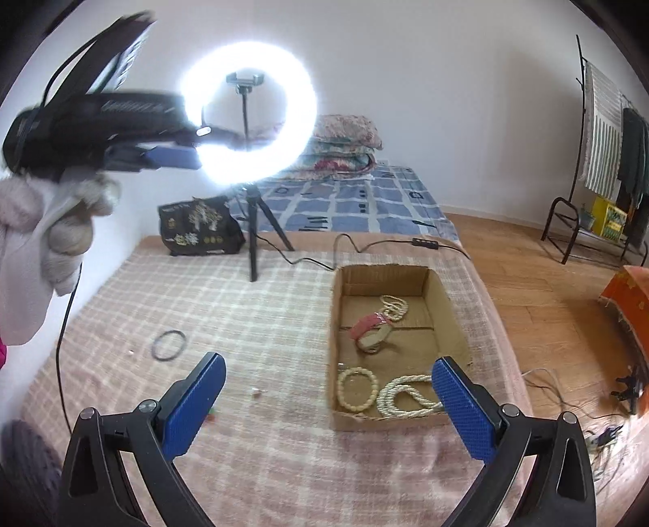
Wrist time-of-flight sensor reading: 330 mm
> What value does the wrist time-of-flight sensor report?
330 mm
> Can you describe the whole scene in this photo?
A gripper with blue pads reaches over a checked, pale pink cloth holding an open cardboard box with rope-like loops inside. A lit ring light on a tripod and a dark patterned bag stand near the far edge, and another black device and a gloved hand appear on the left. Behind them are folded bedding on a blue patterned surface, a white wall and a clothes rack on a wood-look floor.
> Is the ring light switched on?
Yes, the ring light is glowing brightly.
> What's the length of the vector from the shallow cardboard box at pixel [446, 300] to the black bag at pixel [199, 225]? No need to be exact.
57 centimeters
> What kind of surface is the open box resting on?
It is resting on a surface covered with a pale pink checked cloth.
